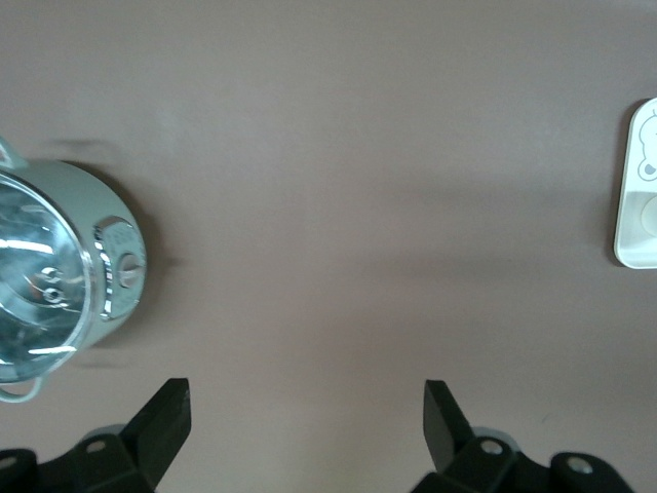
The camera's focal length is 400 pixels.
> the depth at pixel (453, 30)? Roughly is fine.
Approximately 48 centimetres
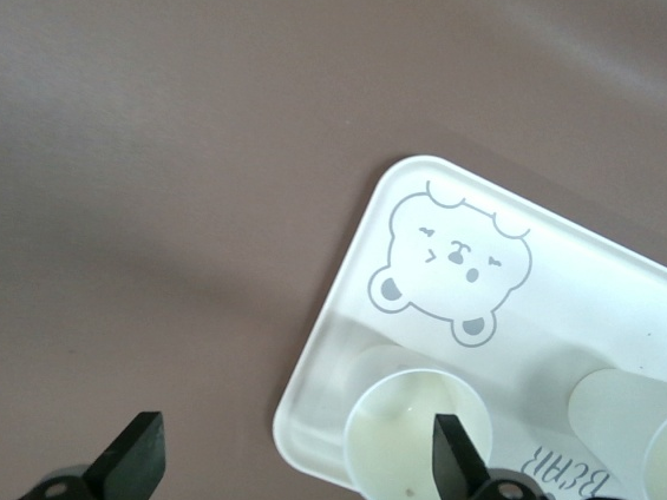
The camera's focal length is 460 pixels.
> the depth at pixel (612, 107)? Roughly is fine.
Approximately 31 centimetres
